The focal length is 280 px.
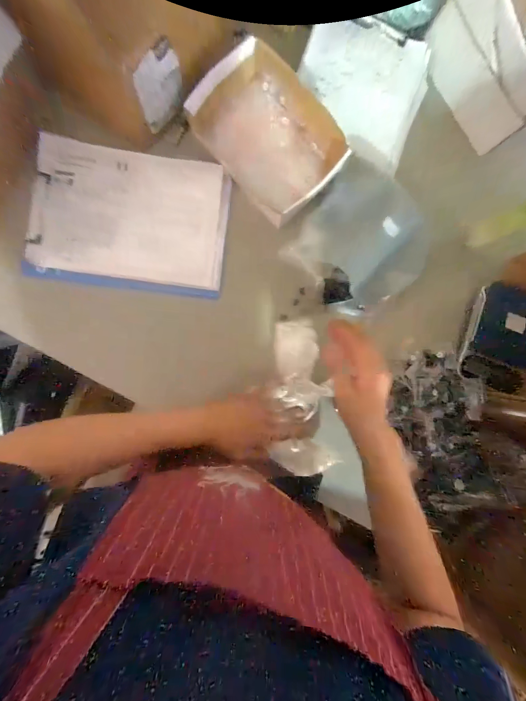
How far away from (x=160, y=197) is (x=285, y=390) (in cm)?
39.4

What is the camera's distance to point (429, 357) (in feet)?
1.75

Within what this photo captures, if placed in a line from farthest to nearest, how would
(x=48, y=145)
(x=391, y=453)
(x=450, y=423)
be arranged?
1. (x=450, y=423)
2. (x=48, y=145)
3. (x=391, y=453)

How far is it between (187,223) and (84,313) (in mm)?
227

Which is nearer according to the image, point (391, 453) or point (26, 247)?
point (391, 453)

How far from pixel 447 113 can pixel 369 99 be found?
0.548 feet

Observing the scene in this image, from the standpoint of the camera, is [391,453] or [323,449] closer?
[391,453]

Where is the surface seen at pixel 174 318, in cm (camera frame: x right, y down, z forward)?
(-15.7, -5.7, 50.1)

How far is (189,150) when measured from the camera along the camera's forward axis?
18.88 inches

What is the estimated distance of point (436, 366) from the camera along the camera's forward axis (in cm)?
52.3

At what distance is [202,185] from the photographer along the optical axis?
0.47 m

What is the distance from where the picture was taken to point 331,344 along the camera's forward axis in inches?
20.15

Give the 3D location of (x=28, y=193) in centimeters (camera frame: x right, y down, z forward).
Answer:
(-36.0, -24.2, 43.3)

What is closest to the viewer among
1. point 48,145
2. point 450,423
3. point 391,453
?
point 391,453

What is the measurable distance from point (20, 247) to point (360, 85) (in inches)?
26.60

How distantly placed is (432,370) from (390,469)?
0.26 metres

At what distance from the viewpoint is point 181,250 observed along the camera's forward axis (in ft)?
1.62

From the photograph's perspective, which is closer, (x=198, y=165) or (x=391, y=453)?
(x=391, y=453)

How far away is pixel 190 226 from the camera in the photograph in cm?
48.9

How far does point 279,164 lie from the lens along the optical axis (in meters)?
0.50

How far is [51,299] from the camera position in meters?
0.43

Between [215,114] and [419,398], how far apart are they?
0.59m

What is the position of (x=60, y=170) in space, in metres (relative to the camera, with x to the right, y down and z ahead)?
(-0.322, -0.286, 0.449)
